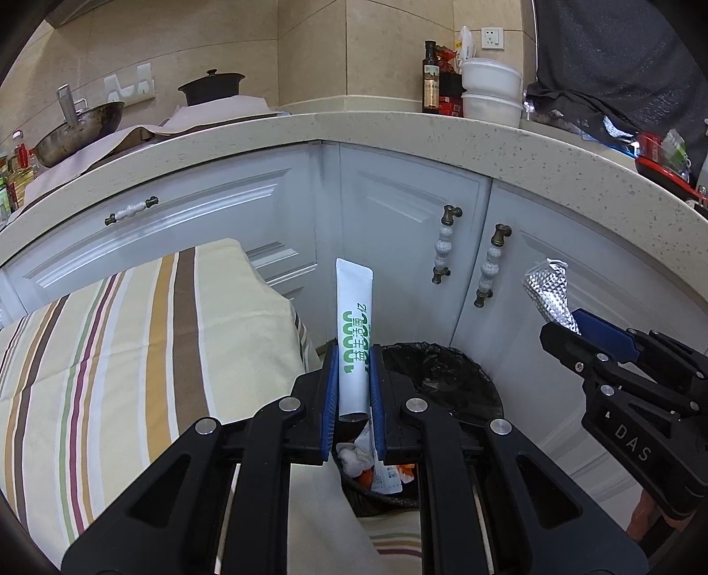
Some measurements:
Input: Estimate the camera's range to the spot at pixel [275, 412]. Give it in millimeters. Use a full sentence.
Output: The range from the camera to the spot at pixel [275, 412] is 74mm.
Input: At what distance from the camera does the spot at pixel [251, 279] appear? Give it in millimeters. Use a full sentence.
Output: The distance between the lens and the spot at pixel [251, 279] is 310mm.
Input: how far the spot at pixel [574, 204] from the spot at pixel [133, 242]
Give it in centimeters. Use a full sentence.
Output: A string stretched from the spot at pixel [574, 204] to the spot at pixel [133, 242] would measure 67.3cm.
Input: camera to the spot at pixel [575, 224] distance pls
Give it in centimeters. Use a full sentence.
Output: The camera is separated from the spot at pixel [575, 224] by 20.8cm.
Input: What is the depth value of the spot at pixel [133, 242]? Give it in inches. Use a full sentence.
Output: In camera coordinates, the spot at pixel [133, 242] has a depth of 15.8in.
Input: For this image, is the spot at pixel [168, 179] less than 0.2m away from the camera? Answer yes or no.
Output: No
